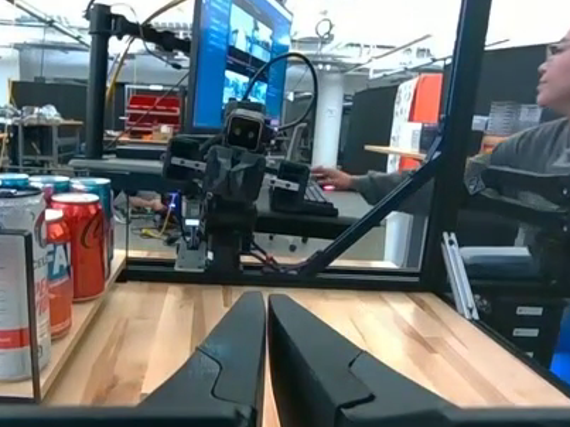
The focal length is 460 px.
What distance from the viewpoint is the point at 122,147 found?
1271 millimetres

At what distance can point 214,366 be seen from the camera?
0.218 feet

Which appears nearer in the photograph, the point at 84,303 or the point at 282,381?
the point at 282,381

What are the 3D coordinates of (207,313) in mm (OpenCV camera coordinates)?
(-110, 140, 631)

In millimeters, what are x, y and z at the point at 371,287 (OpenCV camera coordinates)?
(144, 127, 800)

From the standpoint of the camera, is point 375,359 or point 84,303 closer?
point 375,359

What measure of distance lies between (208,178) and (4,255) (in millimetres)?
299

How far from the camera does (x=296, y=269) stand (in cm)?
77.9

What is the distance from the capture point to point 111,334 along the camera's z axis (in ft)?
1.758

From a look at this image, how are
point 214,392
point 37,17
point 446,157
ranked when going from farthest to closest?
point 37,17 → point 446,157 → point 214,392

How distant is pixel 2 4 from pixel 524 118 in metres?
5.412

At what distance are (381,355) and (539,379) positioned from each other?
0.172 metres

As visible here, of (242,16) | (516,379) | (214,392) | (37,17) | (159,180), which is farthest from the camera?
(37,17)

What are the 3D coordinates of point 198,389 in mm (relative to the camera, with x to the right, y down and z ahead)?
(-12, 24, 60)

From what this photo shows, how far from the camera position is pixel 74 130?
19.197 feet

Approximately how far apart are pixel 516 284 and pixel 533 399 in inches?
14.36

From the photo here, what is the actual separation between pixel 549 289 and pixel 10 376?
32.85 inches

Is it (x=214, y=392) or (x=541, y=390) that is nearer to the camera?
(x=214, y=392)

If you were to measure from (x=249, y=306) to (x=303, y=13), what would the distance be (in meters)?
5.541

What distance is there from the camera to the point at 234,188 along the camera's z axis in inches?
21.83

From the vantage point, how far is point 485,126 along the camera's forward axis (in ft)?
9.444

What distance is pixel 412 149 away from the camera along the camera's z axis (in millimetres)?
3134

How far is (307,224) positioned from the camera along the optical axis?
3.569ft
